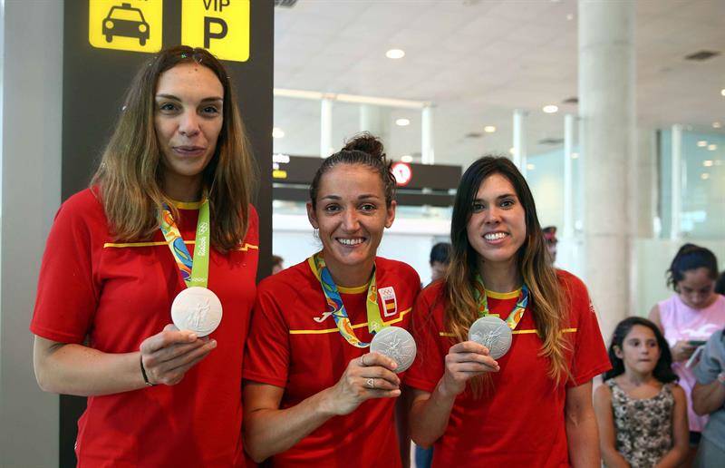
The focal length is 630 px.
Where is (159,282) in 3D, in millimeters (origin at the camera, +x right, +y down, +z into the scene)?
(-576, 137, 1796)

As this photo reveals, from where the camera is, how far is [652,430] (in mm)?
3746

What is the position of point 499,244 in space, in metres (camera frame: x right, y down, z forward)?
(0.47, 0.04, 2.19)

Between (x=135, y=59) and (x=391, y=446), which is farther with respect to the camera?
(x=135, y=59)

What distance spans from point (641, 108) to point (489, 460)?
12.2 meters

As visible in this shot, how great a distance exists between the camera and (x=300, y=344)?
203cm

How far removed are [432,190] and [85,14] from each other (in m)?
7.07

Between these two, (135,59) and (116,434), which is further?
(135,59)

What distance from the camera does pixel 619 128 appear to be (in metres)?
7.18

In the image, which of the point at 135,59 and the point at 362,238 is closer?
the point at 362,238

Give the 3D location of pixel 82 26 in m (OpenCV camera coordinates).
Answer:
(-1.07, -0.80, 2.44)

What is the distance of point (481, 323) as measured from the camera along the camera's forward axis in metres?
1.96

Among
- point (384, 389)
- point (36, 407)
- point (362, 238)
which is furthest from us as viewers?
point (36, 407)

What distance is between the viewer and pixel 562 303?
224 centimetres

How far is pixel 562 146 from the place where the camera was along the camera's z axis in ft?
53.3

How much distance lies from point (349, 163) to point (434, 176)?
279 inches

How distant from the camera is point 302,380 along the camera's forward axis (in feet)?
6.68

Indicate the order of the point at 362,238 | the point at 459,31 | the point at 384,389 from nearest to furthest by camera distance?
the point at 384,389 < the point at 362,238 < the point at 459,31

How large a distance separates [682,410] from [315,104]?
9578mm

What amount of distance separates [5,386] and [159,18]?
1538mm

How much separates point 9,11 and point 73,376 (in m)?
1.54

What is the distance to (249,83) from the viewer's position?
268 cm

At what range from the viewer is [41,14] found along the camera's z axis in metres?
2.45
